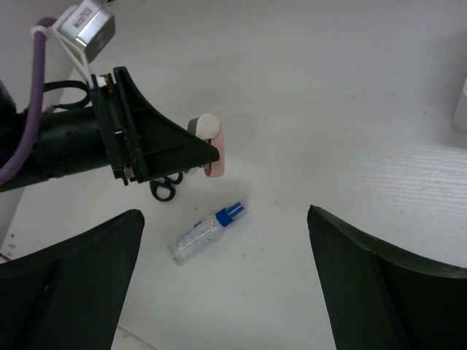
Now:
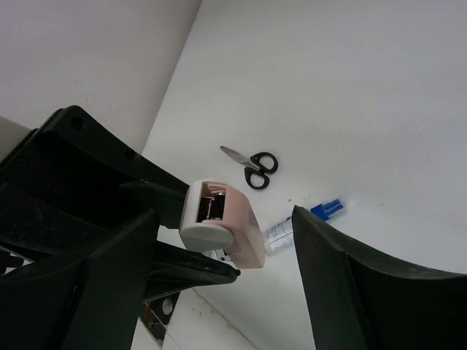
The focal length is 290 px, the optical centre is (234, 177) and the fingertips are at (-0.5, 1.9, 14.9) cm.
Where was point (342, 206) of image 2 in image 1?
[243, 208]
